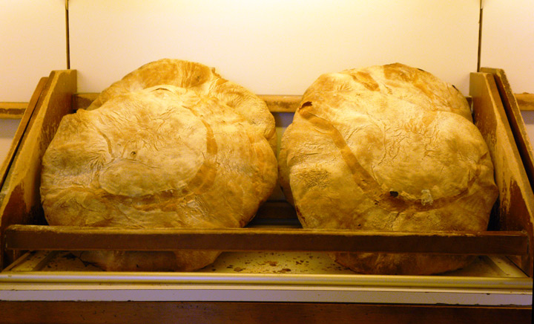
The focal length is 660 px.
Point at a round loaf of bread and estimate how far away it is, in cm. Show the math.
Position in the image: (156, 172)
Edges: (43, 180), (274, 160)
Apparent size = sqrt((274 - 43)**2 + (180 - 160)**2) = 232 px
Physical size ~ 36.9 cm
Depth = focal length * physical size / apparent size = 660 * 36.9 / 232 = 105.0 cm
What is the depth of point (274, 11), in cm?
120.2
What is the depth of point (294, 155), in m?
1.060
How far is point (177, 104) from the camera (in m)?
1.104
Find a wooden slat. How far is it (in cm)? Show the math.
Position in the image: (261, 240)
Edges: (5, 236), (524, 244)
Apparent size = sqrt((524 - 5)**2 + (244 - 236)**2) = 519 px
Physical size ~ 72.0 cm
Depth = focal length * physical size / apparent size = 660 * 72.0 / 519 = 91.6 cm
